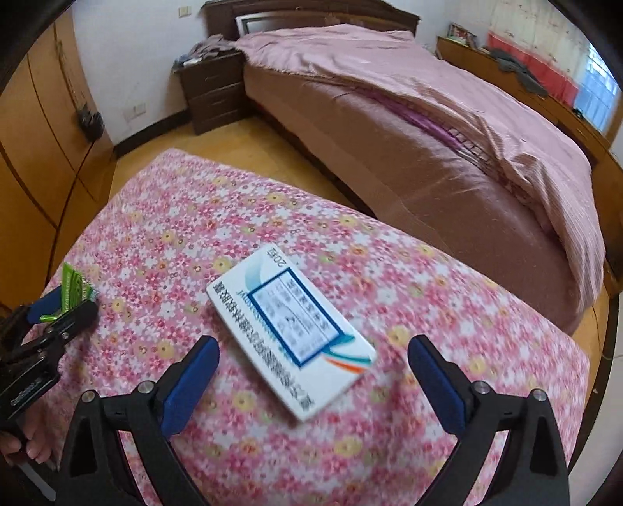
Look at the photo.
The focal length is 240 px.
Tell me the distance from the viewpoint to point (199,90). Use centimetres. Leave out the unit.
104.0
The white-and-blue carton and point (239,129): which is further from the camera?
point (239,129)
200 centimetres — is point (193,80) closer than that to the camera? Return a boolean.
true
